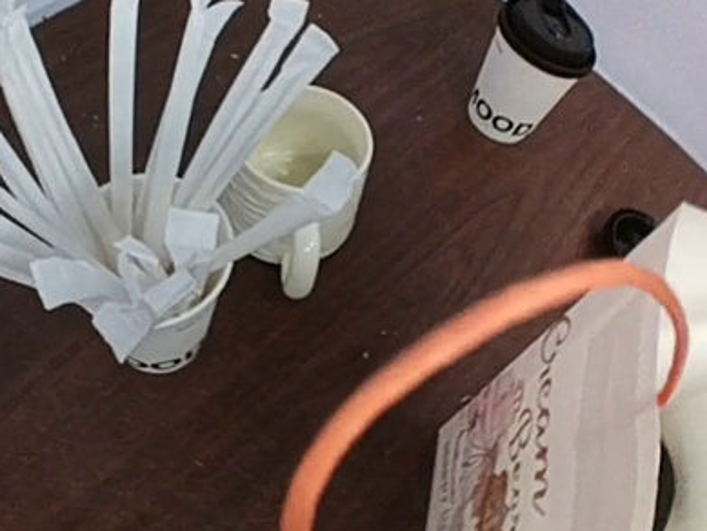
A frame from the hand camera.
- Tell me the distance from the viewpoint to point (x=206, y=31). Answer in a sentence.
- In this image, the depth of point (x=206, y=31) is roughly 25.6 cm.
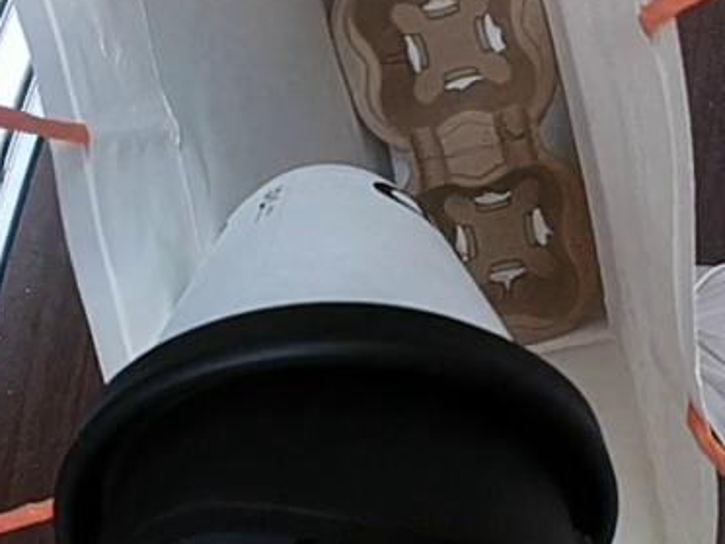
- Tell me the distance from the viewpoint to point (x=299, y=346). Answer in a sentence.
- In this image, the depth of point (x=299, y=346) is roughly 7.8 cm.
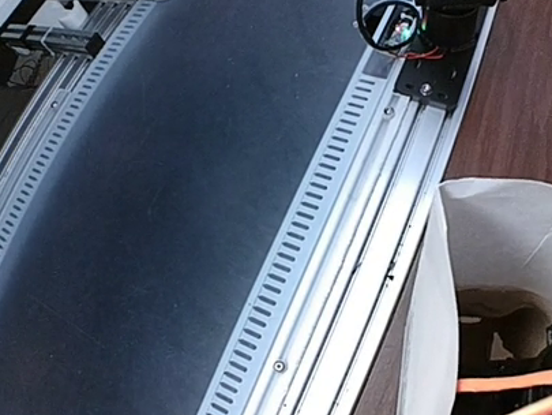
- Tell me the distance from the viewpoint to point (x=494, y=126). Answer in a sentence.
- In this image, the depth of point (x=494, y=126) is roughly 43.2 cm.
